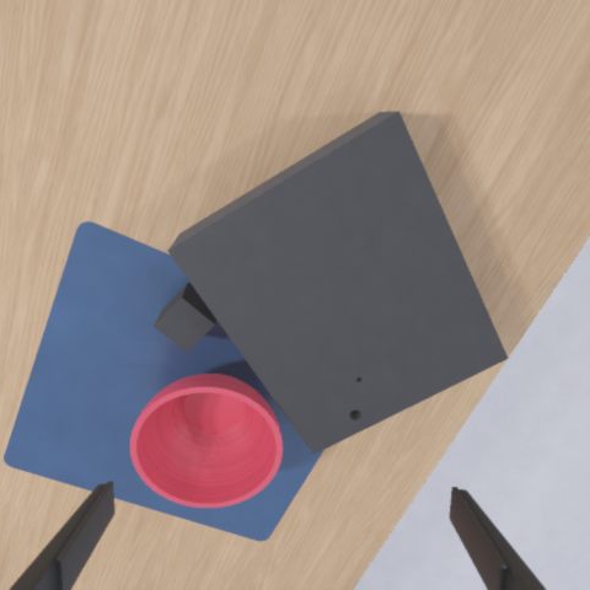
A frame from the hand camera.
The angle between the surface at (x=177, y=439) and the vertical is 38°.
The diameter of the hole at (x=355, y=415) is 1.0 centimetres.
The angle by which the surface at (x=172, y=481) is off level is 79°.
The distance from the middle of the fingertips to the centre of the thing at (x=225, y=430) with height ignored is 16.0 centimetres.
